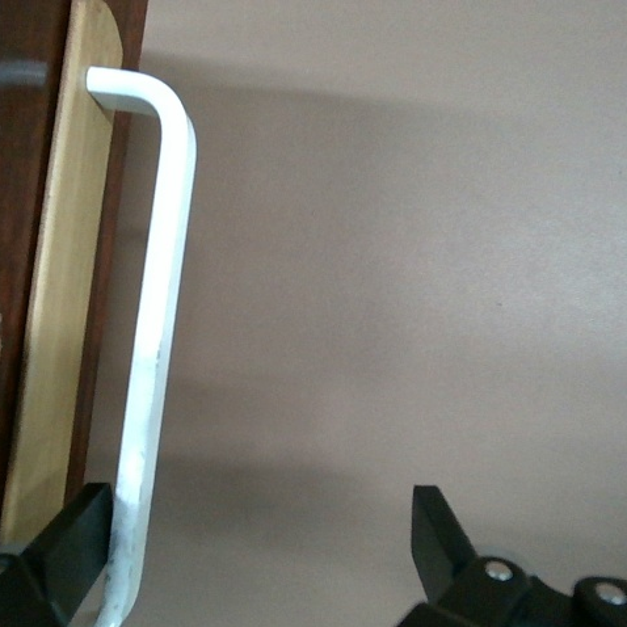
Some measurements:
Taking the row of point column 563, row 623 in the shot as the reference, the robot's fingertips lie above it.
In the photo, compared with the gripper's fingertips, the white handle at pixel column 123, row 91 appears higher.
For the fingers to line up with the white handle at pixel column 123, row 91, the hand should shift 40 millimetres to the left.
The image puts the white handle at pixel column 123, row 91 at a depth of 149 millimetres.
